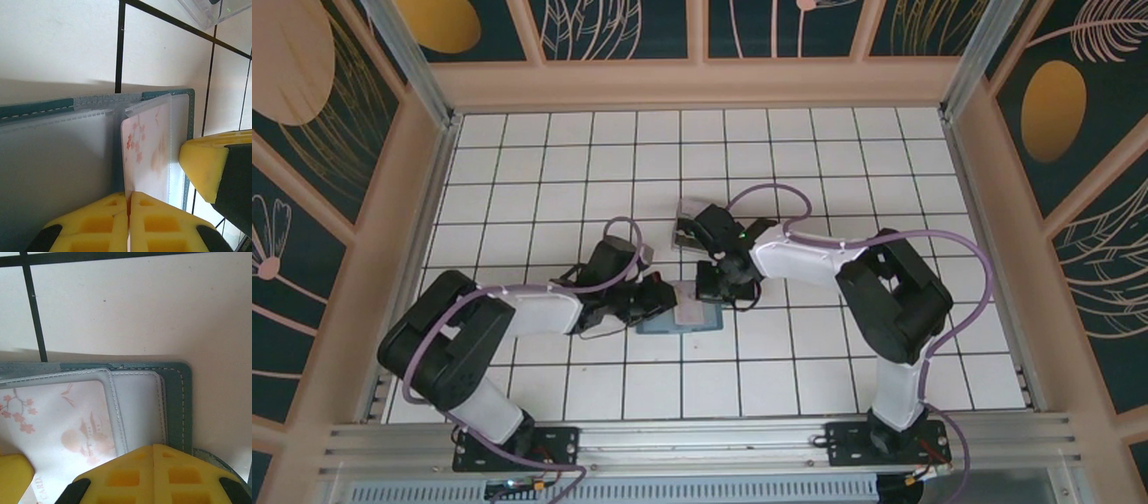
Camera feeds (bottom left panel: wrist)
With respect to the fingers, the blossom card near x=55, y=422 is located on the left.
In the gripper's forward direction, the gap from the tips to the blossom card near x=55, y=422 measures 1 cm.
